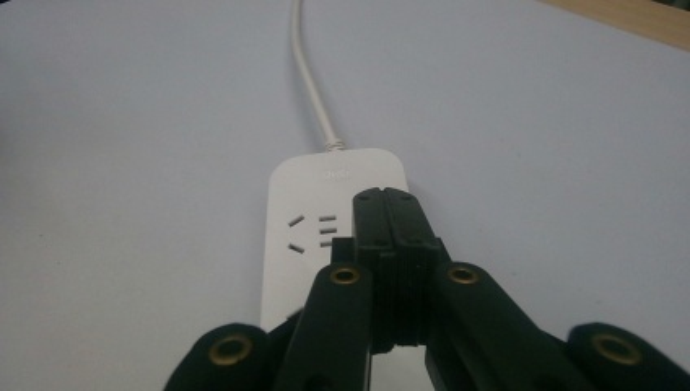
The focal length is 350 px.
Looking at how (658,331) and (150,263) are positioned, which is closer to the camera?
(658,331)

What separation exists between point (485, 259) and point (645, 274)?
73mm

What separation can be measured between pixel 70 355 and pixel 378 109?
0.706 ft

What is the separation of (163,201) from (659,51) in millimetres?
351

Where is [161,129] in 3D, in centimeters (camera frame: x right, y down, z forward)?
(-12.7, -4.7, 24.5)

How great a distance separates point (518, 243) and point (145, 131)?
247 millimetres

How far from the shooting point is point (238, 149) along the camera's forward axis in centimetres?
22.9

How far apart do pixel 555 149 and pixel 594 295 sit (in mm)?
89

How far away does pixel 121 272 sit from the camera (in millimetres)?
186

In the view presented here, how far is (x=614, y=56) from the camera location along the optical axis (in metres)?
0.25

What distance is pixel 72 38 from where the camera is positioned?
0.32 meters

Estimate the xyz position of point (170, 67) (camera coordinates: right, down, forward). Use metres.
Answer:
(-0.141, -0.105, 0.285)

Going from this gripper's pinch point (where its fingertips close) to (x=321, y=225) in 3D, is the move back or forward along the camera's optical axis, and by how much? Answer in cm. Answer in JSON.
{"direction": "forward", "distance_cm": 4.4}

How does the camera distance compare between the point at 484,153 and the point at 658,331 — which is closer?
the point at 658,331

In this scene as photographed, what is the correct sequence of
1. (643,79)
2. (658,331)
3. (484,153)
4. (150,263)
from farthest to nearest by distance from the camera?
(643,79), (484,153), (150,263), (658,331)

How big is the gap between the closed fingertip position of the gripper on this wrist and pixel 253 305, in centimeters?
9.1

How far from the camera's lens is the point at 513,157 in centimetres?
20.9

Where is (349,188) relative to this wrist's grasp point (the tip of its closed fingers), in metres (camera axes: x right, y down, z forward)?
(-0.006, -0.012, 0.054)

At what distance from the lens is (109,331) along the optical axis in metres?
0.17

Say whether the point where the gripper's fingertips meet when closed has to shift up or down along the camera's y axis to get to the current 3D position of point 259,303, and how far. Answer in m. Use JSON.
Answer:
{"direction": "down", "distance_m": 0.044}

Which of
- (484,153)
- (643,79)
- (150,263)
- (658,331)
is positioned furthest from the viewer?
(643,79)

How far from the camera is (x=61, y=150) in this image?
241mm

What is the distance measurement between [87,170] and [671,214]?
13.47 inches

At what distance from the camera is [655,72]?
239 mm

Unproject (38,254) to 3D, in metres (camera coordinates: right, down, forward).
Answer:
(-0.171, 0.033, 0.196)

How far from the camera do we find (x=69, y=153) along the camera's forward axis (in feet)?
0.78

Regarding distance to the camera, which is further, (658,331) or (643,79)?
(643,79)
